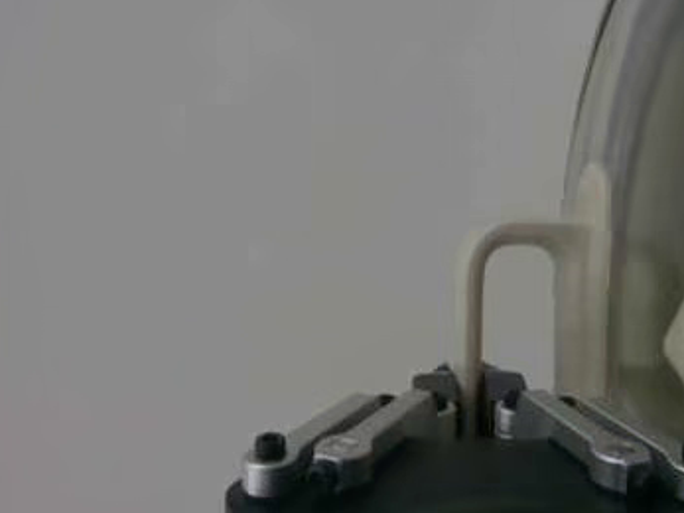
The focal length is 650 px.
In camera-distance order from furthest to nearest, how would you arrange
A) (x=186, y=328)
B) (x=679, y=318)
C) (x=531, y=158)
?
1. (x=186, y=328)
2. (x=531, y=158)
3. (x=679, y=318)

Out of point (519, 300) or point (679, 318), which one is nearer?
point (679, 318)

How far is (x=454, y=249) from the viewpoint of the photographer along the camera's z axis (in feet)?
1.656

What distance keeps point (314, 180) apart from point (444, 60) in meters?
0.139

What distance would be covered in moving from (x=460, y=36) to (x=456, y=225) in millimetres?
149

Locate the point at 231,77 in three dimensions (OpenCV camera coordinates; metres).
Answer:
(-0.085, -0.140, 0.520)

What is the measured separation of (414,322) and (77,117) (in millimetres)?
312

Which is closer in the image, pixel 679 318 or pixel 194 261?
pixel 679 318

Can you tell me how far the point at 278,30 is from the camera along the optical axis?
20.13 inches

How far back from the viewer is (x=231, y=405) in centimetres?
53.8

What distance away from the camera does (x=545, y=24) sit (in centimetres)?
48.4

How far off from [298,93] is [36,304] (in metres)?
0.267

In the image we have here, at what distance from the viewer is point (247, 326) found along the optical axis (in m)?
0.532

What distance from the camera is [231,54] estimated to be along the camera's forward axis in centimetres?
51.8

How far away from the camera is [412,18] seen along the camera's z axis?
0.498 meters

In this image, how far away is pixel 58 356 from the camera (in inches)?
21.88

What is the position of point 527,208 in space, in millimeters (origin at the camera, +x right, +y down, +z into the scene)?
(146, -38, 496)

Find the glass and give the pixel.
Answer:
(667,109)
